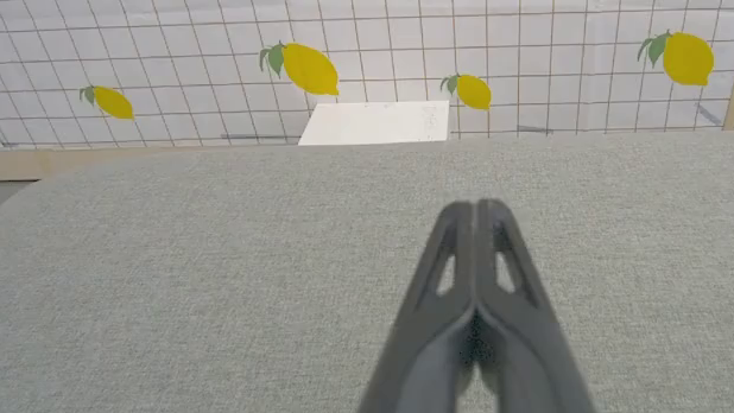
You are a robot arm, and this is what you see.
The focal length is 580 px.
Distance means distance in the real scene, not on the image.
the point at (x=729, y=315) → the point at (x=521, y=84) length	27.4 inches.
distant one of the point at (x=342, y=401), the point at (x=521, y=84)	The point at (x=521, y=84).
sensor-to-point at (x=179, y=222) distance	15.5 inches.
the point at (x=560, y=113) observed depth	36.3 inches.
